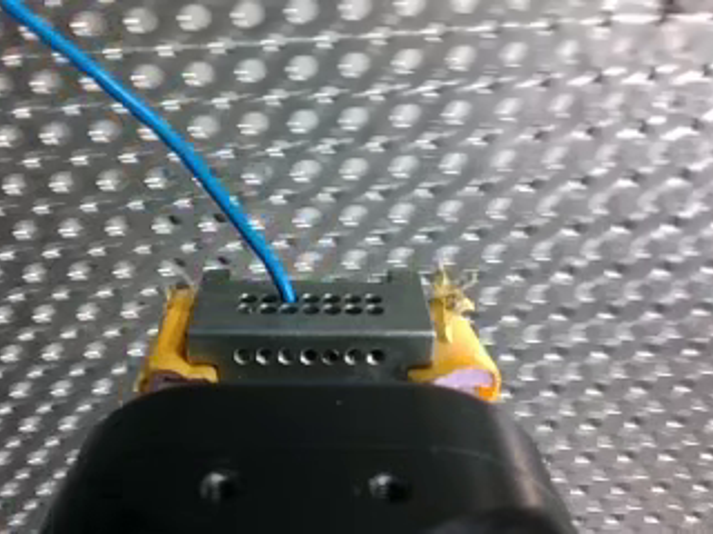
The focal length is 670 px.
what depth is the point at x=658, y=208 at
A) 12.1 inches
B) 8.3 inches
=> A
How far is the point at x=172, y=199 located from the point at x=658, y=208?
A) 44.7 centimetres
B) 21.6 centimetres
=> B
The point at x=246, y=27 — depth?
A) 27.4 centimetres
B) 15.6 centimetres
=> A
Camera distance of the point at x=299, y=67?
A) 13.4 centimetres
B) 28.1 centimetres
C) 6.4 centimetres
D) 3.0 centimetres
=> B
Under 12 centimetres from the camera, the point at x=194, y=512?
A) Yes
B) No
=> A
